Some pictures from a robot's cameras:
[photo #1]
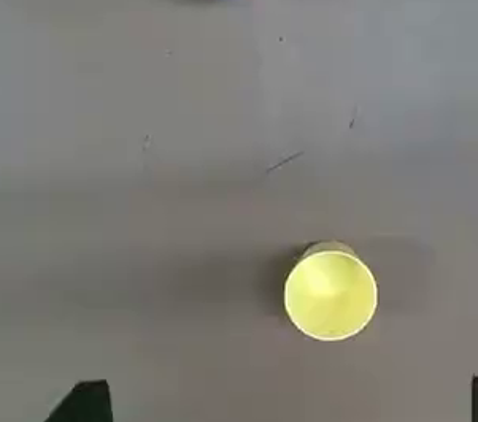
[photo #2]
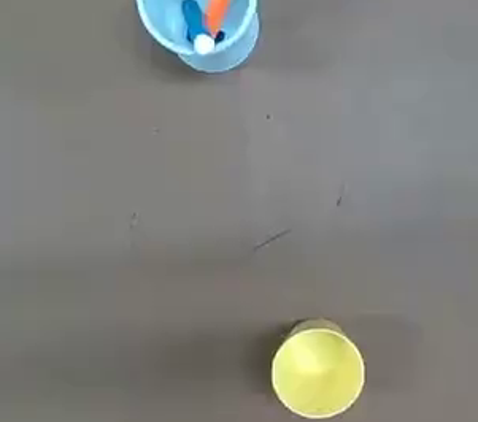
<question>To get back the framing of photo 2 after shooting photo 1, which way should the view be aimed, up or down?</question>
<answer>up</answer>
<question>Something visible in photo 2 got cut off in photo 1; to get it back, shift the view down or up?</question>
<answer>up</answer>
